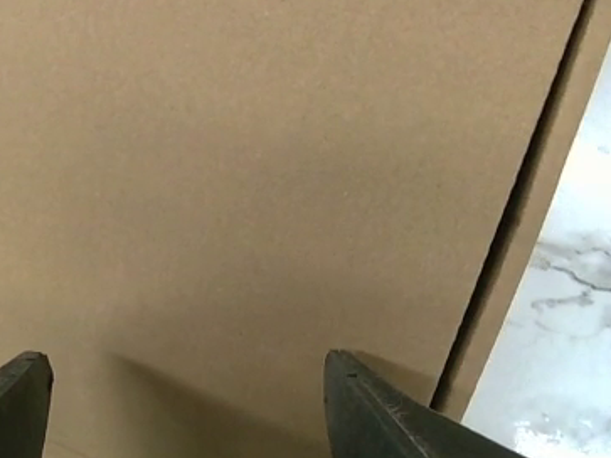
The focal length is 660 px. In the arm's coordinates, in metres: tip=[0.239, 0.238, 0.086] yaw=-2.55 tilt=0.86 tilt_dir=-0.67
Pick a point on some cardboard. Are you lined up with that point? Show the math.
Cardboard: at (182, 135)
Spot straight below the gripper: (206, 357)
Offset right in the picture ≈ -0.005 m
Offset up in the picture ≈ 0.054 m
Picture right, in the arm's axes = (cos(yaw), sin(yaw)) = (cos(-2.55), sin(-2.55)) = (-0.830, -0.558)
Picture up, in the arm's axes = (-sin(yaw), cos(yaw)) = (0.558, -0.830)
Move = offset right × picture right + offset up × picture up = -0.005 × (-0.830, -0.558) + 0.054 × (0.558, -0.830) = (0.034, -0.042) m
New position = tip + move = (0.239, 0.238) + (0.034, -0.042) = (0.273, 0.196) m
Length of the move = √(0.034² + (-0.042)²) = 0.054 m
Lined up (within 0.02 m)? 0.054 ≥ 0.02, so no
